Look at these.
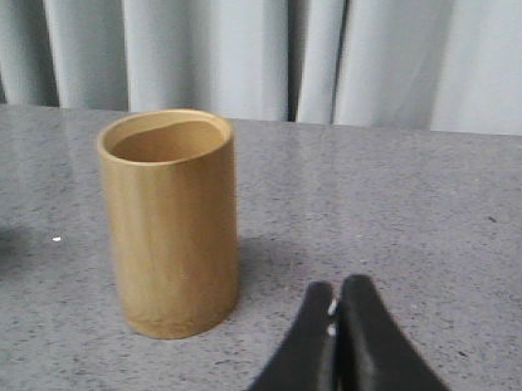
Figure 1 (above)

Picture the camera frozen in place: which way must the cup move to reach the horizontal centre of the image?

right

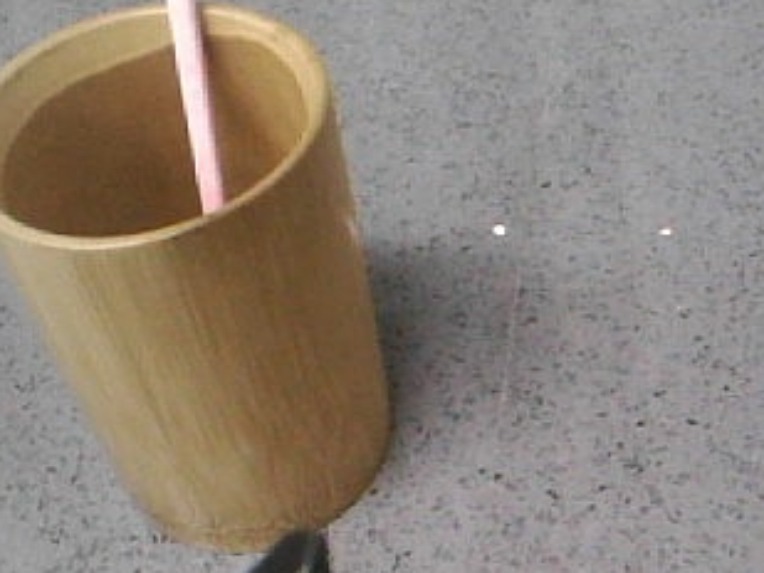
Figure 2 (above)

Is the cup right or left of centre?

left

